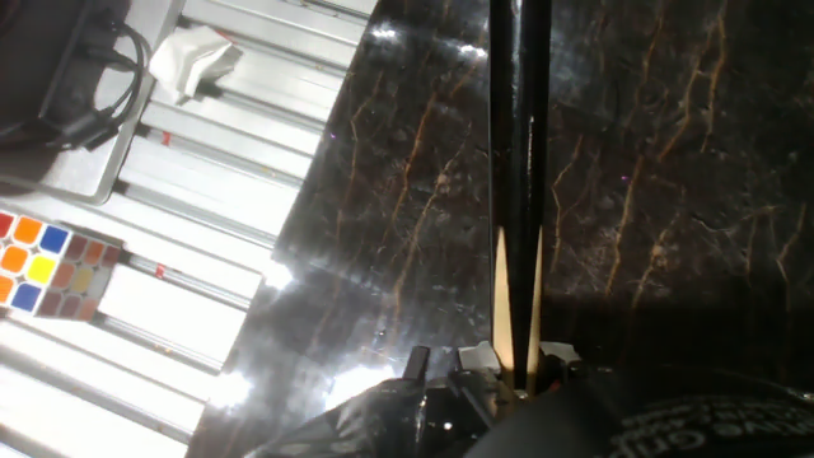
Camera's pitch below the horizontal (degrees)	75 degrees
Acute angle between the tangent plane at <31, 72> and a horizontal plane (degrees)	24 degrees
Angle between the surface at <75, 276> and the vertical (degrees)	2 degrees
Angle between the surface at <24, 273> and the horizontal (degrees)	10 degrees
